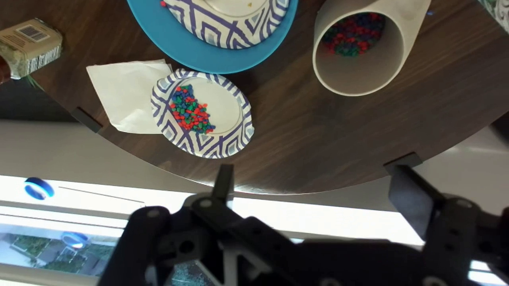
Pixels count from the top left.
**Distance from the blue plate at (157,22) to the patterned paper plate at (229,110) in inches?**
about 6.3 inches

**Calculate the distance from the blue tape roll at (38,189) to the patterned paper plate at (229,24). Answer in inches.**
about 39.8 inches

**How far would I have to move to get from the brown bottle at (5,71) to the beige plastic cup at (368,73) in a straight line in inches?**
about 16.1 inches

